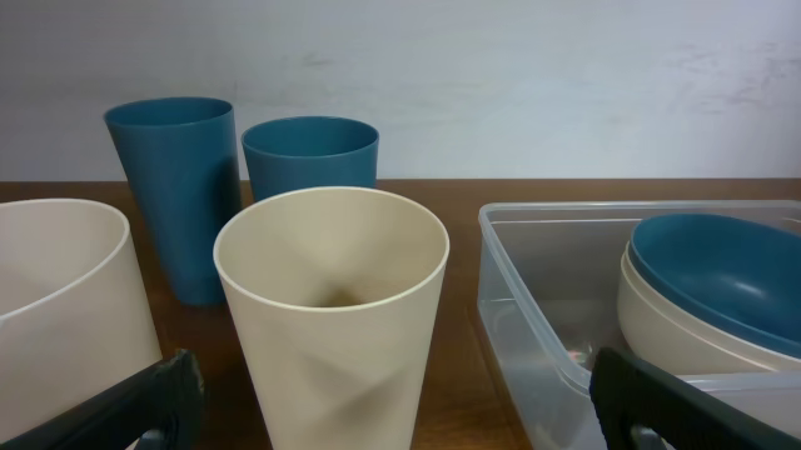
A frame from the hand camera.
(1) remaining fingertip advance to the blue cup near column 173, row 136?
A: 330 millimetres B: 524 millimetres C: 207 millimetres
Solution: C
(2) Depth of the container near column 555, row 243 from the viewer?
A: 173 millimetres B: 358 millimetres
Solution: B
(3) How far forward along the gripper's axis does the blue bowl near column 719, row 261 sit relative to the gripper's fingertips?
A: 153 millimetres B: 239 millimetres
Solution: B
(4) Is the container near column 555, row 243 located at the right of the gripper, in this picture?
A: Yes B: No
Solution: A
(5) Looking at the image, how far left or right of the fingertips is the blue cup near column 173, row 136?
A: right: 158 millimetres B: left: 158 millimetres
Solution: B
